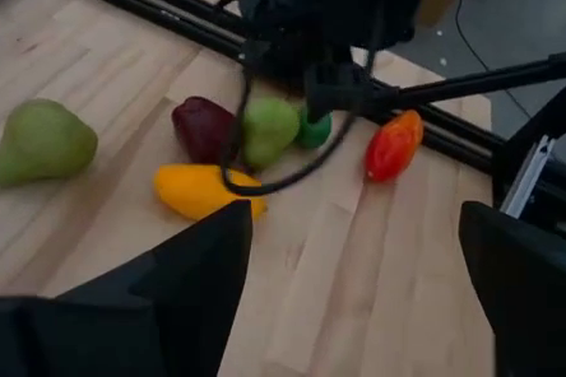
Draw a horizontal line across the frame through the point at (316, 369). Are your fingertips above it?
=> Yes.
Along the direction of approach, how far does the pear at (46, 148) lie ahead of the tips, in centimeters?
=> 25.1 centimeters.
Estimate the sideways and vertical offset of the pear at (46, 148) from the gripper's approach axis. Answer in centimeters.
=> 26.3 centimeters to the left, then 6.8 centimeters down.
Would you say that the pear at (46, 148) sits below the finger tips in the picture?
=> No.
